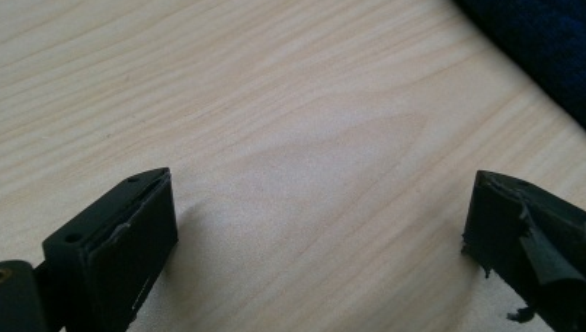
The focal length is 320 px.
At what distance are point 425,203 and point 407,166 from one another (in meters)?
0.014

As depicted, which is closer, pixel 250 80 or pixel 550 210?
pixel 550 210

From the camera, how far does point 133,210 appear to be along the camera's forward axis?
2.79 inches

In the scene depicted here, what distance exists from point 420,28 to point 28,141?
0.171 m

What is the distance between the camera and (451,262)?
0.099m

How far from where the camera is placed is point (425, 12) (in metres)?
0.149

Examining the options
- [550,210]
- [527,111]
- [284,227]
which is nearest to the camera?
[550,210]

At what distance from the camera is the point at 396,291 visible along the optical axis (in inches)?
3.75

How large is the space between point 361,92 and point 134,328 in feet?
0.374

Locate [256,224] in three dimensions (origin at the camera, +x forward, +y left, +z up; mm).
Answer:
(105, 12, -20)

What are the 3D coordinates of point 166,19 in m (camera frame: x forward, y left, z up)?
(0.148, 0.060, 0.069)

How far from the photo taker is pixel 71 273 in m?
0.056

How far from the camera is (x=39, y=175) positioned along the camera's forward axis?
0.113 m

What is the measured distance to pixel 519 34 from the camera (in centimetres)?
12.8

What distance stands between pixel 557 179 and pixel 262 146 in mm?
106

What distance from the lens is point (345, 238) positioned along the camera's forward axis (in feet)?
0.337

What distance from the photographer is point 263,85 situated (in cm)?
13.1

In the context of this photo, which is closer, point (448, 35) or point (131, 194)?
point (131, 194)

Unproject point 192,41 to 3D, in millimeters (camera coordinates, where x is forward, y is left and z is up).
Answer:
(142, 45, 56)

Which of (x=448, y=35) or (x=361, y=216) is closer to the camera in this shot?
(x=361, y=216)

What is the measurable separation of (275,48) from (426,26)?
71mm

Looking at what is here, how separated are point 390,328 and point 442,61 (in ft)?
0.357

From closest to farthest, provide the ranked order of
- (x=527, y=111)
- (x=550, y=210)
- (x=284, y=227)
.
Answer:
(x=550, y=210) < (x=284, y=227) < (x=527, y=111)
